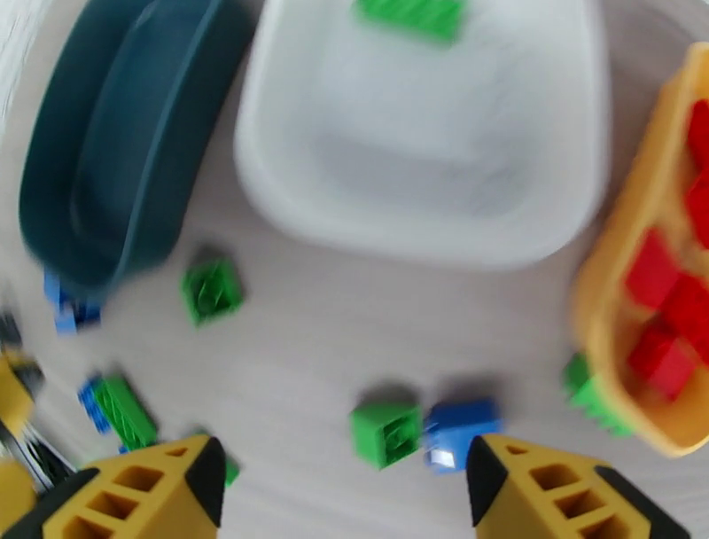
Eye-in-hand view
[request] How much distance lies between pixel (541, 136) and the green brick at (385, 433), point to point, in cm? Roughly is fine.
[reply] Roughly 20 cm in a straight line.
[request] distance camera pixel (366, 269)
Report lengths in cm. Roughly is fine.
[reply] 22 cm, roughly.
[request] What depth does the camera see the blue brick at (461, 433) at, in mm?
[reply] The blue brick at (461, 433) sits about 183 mm away.
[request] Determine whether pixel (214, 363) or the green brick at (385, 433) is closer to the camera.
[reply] The green brick at (385, 433) is the nearer one.
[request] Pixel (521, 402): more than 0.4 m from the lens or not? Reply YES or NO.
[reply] NO
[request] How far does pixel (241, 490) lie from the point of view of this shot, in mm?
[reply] 257 mm.
